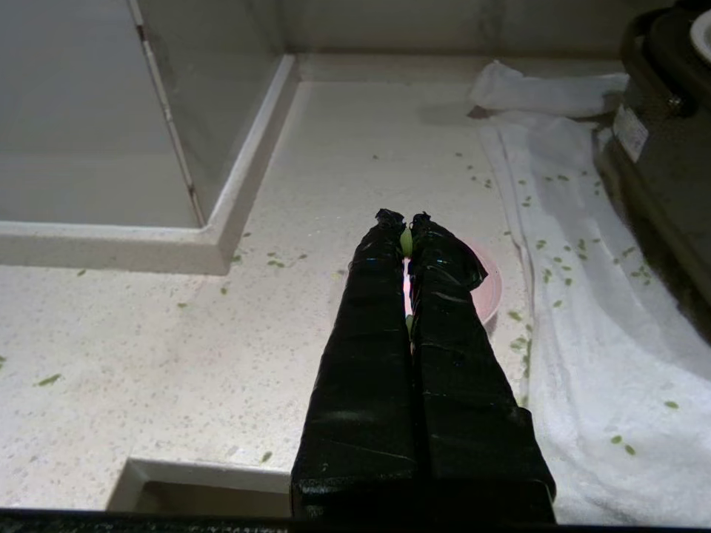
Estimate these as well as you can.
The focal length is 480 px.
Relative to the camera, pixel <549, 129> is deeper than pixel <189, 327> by 20 centimeters.
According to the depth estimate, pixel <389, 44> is 73 centimeters from the camera.
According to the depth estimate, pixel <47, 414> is 36 centimeters from the camera.
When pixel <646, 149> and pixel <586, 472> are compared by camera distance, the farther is pixel <646, 149>.
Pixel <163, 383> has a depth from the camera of 37 centimeters.
